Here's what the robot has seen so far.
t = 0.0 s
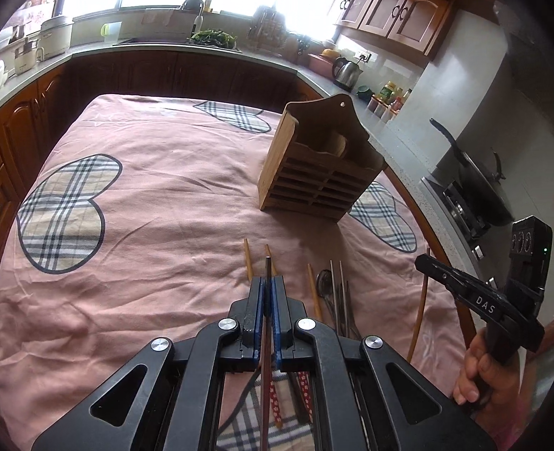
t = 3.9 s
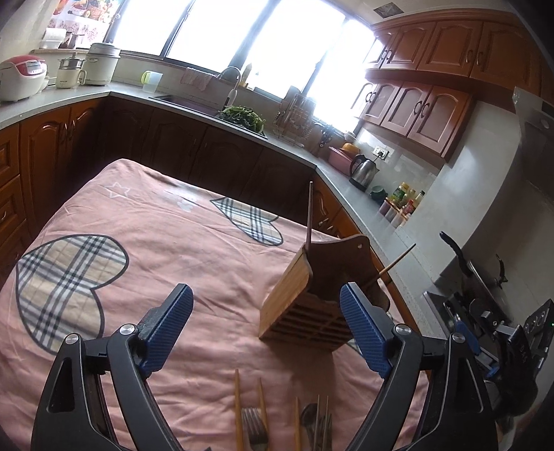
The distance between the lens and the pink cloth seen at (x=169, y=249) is 33.3 cm.
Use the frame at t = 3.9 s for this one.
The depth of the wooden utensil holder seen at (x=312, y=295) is 24.3 cm.
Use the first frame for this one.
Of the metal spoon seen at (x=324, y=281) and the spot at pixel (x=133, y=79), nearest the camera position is the metal spoon seen at (x=324, y=281).
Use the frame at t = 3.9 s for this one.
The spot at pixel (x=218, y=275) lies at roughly 34.6 cm from the camera.
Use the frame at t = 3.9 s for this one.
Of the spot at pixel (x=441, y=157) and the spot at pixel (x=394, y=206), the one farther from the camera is the spot at pixel (x=394, y=206).
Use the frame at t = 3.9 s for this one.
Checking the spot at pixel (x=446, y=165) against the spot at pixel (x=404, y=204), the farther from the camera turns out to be the spot at pixel (x=404, y=204).
